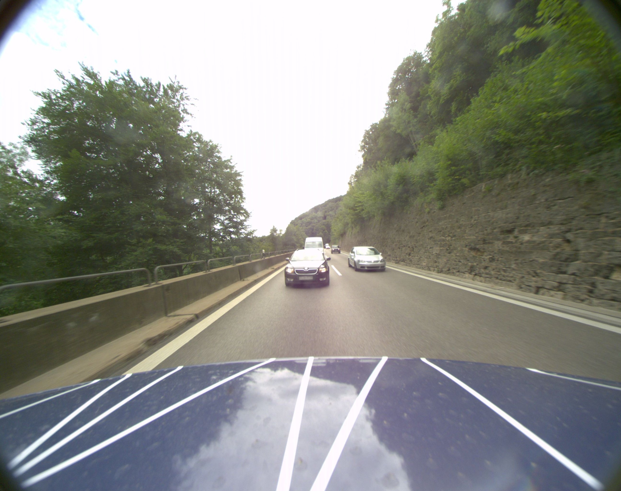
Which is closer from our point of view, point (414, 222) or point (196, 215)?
point (414, 222)

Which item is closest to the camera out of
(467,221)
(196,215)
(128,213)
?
(467,221)

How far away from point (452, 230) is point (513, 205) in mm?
3028

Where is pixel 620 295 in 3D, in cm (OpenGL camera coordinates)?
(611, -94, -432)

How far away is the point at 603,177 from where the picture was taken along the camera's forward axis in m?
4.99

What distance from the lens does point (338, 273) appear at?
12249mm

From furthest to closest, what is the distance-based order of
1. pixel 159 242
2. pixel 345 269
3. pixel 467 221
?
pixel 159 242
pixel 345 269
pixel 467 221

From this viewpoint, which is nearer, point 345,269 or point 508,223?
point 508,223

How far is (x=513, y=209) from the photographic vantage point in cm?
718

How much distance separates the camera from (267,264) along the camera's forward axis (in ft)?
50.4

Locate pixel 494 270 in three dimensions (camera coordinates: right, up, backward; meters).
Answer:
(6.13, -0.76, -7.31)

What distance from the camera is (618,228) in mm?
4545

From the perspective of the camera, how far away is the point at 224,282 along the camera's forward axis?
8078mm

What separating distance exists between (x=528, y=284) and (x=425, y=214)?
25.5 ft

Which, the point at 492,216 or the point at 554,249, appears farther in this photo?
the point at 492,216

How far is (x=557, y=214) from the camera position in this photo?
5767 millimetres

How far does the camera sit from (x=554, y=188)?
6.00m

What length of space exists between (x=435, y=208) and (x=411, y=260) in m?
3.40

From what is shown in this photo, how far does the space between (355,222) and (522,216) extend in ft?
105

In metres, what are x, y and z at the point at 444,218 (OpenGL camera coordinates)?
(6.73, 1.48, -11.06)

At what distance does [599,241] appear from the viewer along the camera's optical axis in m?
4.79

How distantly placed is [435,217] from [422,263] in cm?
261

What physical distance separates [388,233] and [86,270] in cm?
2340
